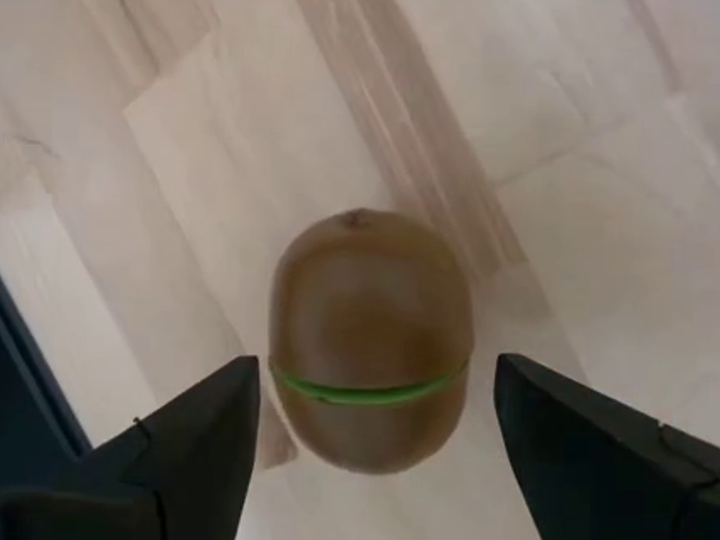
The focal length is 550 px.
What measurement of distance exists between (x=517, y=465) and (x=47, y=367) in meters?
0.196

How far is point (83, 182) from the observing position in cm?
18.9

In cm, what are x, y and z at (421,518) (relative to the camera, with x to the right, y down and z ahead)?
(2.0, 8.3, 18.0)

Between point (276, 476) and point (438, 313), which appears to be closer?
point (438, 313)

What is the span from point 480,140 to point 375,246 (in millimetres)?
46

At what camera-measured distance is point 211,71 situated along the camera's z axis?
0.163 meters

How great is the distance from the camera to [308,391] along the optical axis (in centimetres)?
12.1

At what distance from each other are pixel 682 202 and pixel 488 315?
0.176ft

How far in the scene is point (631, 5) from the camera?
0.128 metres

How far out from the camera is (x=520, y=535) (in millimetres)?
169

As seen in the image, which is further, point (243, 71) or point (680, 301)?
point (243, 71)

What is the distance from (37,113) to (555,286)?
0.183 metres

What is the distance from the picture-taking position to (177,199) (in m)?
0.177

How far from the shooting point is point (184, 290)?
18.5 centimetres

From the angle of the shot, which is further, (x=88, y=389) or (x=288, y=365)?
(x=88, y=389)

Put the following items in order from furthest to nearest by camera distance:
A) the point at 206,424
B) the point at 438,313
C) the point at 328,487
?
the point at 328,487 → the point at 438,313 → the point at 206,424

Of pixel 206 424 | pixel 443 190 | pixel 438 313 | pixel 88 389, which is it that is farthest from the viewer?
pixel 88 389

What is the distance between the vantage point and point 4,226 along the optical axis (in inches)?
8.07

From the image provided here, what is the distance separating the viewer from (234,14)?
15.7 cm

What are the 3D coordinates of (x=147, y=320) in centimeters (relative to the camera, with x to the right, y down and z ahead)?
(-7.8, 1.9, 19.4)

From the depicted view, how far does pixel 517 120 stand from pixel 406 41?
0.036m

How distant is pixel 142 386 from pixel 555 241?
156 millimetres

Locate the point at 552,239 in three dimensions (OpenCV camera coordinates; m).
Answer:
(0.050, -0.008, 0.145)
